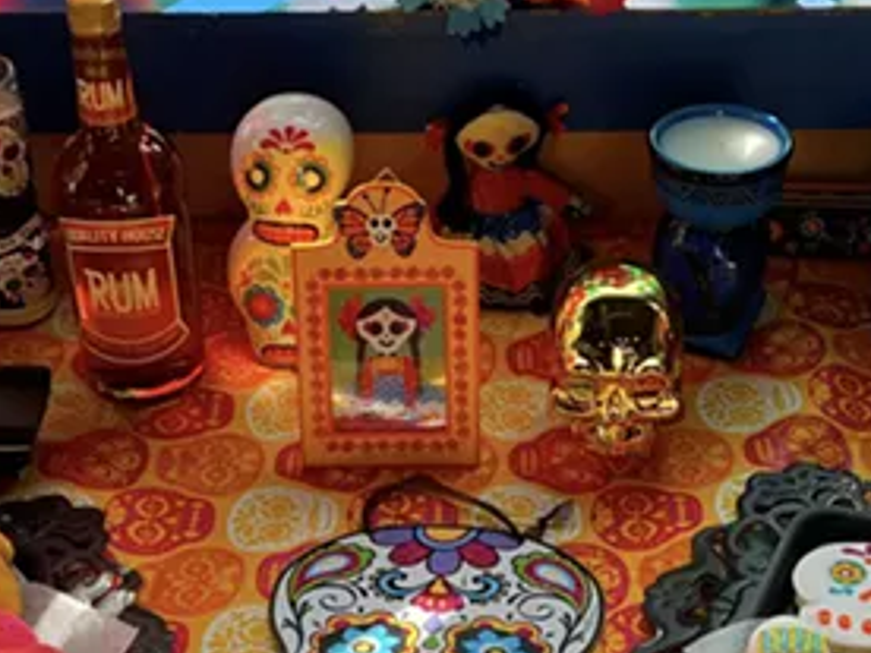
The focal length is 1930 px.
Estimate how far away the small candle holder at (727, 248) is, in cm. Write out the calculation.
Endpoints: (733, 105), (688, 351)
True size: about 17.2 cm
Size in pixels = sqrt((733 - 688)^2 + (351 - 105)^2) = 250 px
Depth = focal length * true size / size in pixels = 1930 * 17.2 / 250 = 132.8 cm
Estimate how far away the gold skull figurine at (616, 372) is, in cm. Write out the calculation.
Endpoints: (616, 264), (615, 459)
True size: about 12.5 cm
Size in pixels = sqrt((616 - 615)^2 + (459 - 264)^2) = 195 px
Depth = focal length * true size / size in pixels = 1930 * 12.5 / 195 = 123.7 cm
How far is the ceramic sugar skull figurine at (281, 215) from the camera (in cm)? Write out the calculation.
Endpoints: (293, 92), (286, 368)
True size: about 19.1 cm
Size in pixels = sqrt((293 - 286)^2 + (368 - 92)^2) = 276 px
Depth = focal length * true size / size in pixels = 1930 * 19.1 / 276 = 133.6 cm
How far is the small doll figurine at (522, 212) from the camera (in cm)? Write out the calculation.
Endpoints: (512, 87), (512, 310)
True size: about 16.1 cm
Size in pixels = 310 - 87 = 223 px
Depth = focal length * true size / size in pixels = 1930 * 16.1 / 223 = 139.3 cm
